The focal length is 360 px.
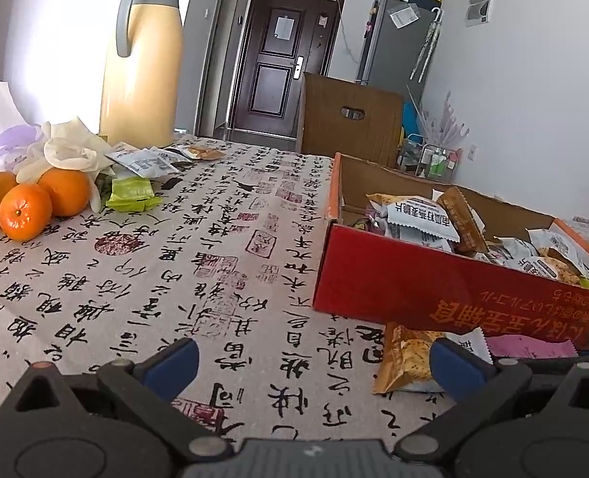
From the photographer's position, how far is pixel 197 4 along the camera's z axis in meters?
2.399

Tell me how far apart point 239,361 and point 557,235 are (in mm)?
346

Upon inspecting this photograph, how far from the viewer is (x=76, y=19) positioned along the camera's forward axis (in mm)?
2155

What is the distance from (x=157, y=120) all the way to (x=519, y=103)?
1666 millimetres

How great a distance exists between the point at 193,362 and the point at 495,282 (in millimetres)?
208

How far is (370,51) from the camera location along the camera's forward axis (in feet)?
9.124

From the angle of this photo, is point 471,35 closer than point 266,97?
Yes

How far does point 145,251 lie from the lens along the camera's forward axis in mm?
290

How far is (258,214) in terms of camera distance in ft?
1.316

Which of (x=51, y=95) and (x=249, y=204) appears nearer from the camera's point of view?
(x=249, y=204)

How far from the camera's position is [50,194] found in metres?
0.285

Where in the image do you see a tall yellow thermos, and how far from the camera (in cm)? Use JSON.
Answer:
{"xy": [144, 61], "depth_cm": 49.3}

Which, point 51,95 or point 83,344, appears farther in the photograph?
point 51,95

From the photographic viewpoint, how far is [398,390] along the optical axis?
0.661ft

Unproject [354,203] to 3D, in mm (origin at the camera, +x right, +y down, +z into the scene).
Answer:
(76, -45, 458)

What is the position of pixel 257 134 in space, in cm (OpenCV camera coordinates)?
(-48.5, -136.7, 458.5)

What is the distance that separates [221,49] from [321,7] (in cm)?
154.7

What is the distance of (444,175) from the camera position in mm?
2102
